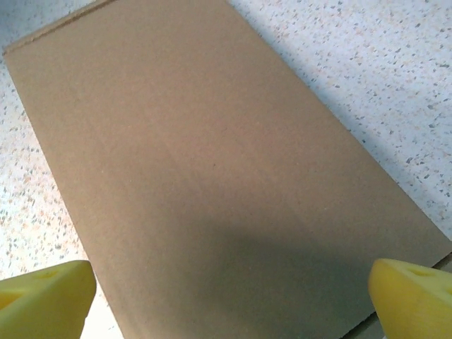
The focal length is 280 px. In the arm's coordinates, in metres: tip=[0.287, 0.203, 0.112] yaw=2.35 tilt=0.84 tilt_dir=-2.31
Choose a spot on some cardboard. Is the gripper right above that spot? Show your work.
Cardboard: pixel (233, 215)
Spot straight below the gripper: (237, 277)
Offset right in the picture ≈ -0.002 m
Offset up in the picture ≈ 0.037 m
Picture right, in the arm's axes = (cos(yaw), sin(yaw)) = (cos(2.35), sin(2.35)) = (-0.703, 0.711)
Picture up, in the arm's axes = (-sin(yaw), cos(yaw)) = (-0.711, -0.703)
Move = offset right · picture right + offset up · picture up = -0.002 · (-0.703, 0.711) + 0.037 · (-0.711, -0.703) = (-0.025, -0.027) m
Target = tip + move = (0.287, 0.203) + (-0.025, -0.027) = (0.262, 0.176) m
Distance to move = √((-0.025)² + (-0.027)²) = 0.037 m
Lined up (within 0.02 m)? 0.037 ≥ 0.02, so no
